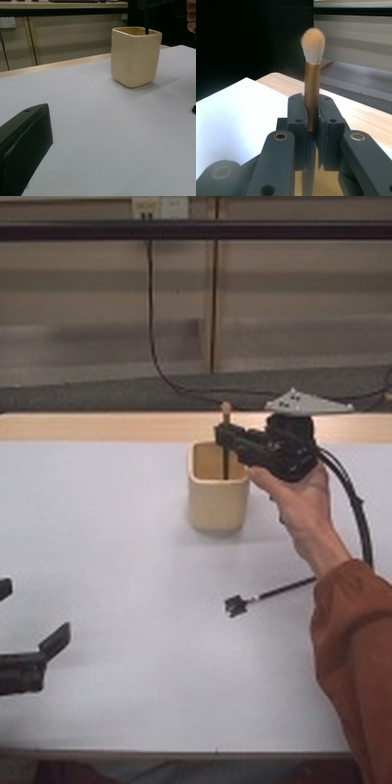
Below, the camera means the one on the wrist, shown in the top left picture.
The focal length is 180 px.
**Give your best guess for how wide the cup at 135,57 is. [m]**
About 0.099 m

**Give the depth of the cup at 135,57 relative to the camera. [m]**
About 0.337 m

